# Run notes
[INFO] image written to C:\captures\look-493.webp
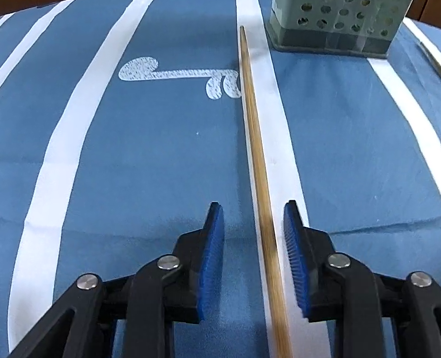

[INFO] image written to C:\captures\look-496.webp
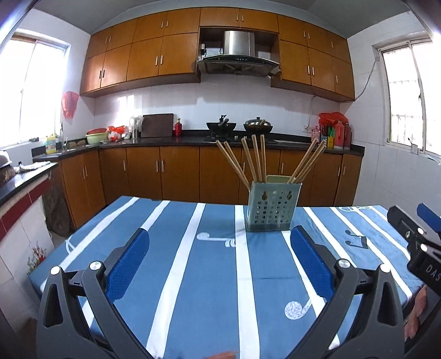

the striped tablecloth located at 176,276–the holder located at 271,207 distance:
285 mm
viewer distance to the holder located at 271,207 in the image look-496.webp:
426 mm
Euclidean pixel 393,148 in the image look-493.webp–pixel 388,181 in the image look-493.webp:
31 mm
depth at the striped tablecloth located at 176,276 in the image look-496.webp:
281 mm
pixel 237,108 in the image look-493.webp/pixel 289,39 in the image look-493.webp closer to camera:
Pixel 237,108 in the image look-493.webp
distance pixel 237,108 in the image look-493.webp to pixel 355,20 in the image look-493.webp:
141 mm
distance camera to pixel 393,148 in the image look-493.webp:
164 mm
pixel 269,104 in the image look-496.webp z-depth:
1930 mm
